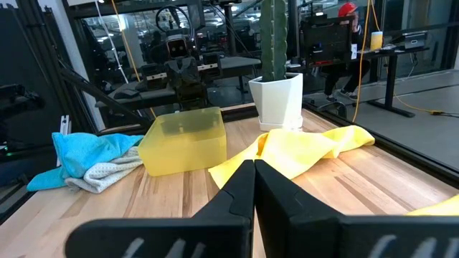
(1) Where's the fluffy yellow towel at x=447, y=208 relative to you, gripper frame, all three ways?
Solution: 275 millimeters right, then 150 millimeters down, then 156 millimeters forward
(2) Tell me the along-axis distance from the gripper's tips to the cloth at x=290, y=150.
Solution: 315 millimeters
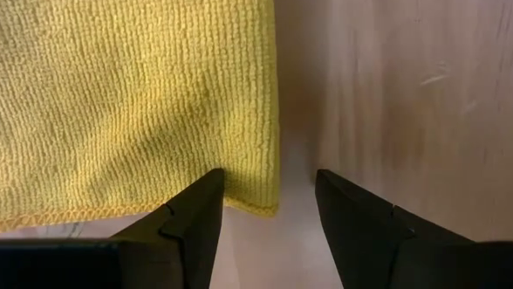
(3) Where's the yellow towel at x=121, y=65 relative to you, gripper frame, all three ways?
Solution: 53 millimeters left, then 45 millimeters up, then 0 millimeters forward
